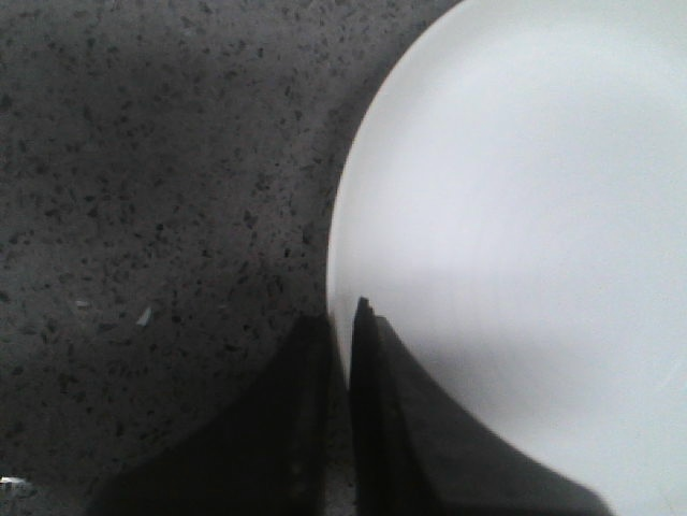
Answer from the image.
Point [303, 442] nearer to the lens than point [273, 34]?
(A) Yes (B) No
(A) Yes
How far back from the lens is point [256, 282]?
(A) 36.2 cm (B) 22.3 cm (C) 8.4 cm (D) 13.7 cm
(D) 13.7 cm
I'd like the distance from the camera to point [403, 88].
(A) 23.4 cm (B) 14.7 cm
(B) 14.7 cm
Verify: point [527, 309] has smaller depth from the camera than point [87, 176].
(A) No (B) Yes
(A) No
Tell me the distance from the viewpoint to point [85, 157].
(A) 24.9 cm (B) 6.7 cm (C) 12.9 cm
(C) 12.9 cm
